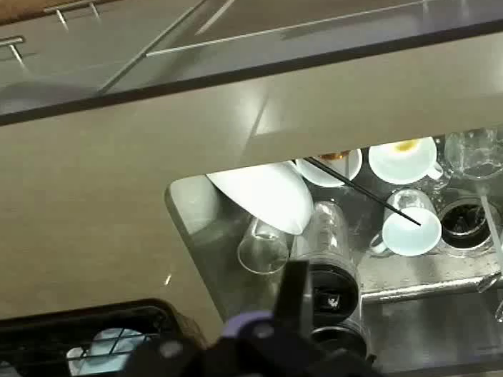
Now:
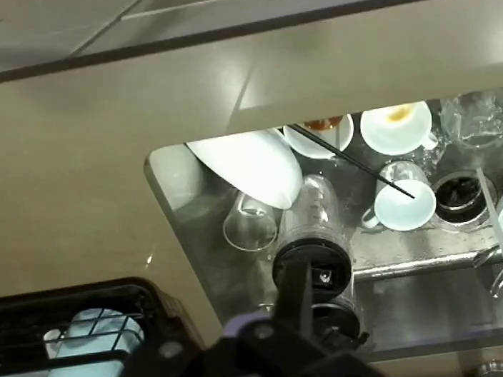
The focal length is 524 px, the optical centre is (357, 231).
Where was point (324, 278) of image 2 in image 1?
[332, 302]
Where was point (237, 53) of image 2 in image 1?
[252, 89]
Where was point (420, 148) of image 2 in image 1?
[426, 178]
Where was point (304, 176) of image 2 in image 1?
[315, 202]
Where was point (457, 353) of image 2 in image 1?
out of view
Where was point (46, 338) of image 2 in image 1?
[68, 356]
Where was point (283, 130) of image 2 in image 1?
[295, 161]
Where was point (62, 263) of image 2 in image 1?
[85, 284]
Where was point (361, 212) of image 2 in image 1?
[369, 237]
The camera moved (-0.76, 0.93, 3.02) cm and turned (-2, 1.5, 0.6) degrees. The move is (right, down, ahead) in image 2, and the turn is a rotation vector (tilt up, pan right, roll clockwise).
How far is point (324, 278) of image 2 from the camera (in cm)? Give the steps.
In image 1: (332, 302)
Lens distortion: small
With the camera's turn undone = (332, 302) rotated by (2, -1.5, -0.6) degrees = (319, 284)
Shift in y = 284 - 278 = 6 px, too small to triangulate
Depth by eye: about 66.0 cm
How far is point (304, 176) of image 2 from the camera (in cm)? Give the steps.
In image 1: (315, 202)
Lens distortion: small
With the camera's turn undone = (315, 202) rotated by (2, -1.5, -0.6) degrees = (301, 184)
Shift in y = 184 - 176 = 8 px, too small to triangulate
Depth by eye: about 77.8 cm
